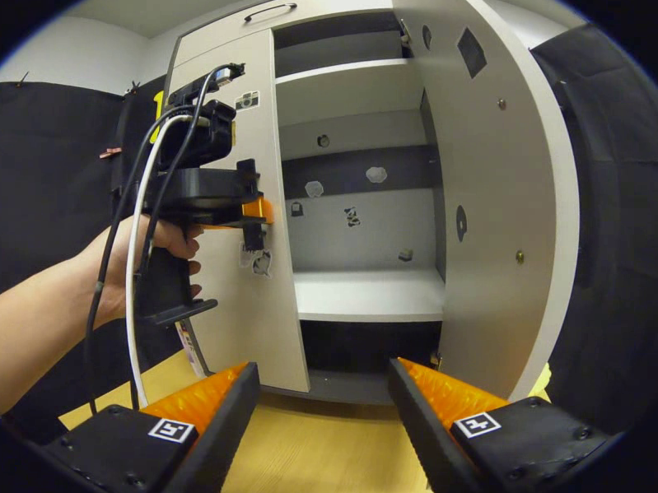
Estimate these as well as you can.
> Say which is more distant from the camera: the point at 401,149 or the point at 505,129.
the point at 401,149
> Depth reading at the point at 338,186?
approximately 62.4cm
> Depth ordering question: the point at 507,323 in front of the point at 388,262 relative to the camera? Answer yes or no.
yes
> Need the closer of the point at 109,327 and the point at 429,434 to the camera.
the point at 429,434
